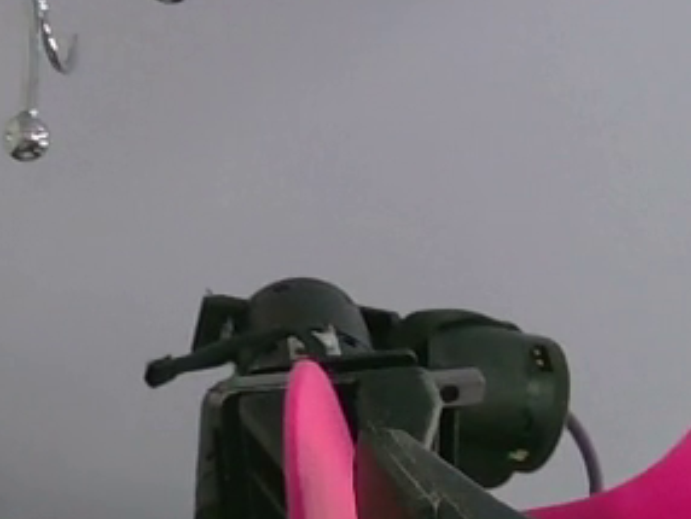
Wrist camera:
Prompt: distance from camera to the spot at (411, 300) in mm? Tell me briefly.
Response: It's 782 mm away.

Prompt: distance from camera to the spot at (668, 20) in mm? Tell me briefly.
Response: It's 737 mm away.

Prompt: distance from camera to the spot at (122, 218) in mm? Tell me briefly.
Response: It's 752 mm away.

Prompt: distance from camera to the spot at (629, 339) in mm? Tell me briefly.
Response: It's 797 mm away.

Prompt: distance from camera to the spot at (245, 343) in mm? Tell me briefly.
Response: It's 340 mm away.

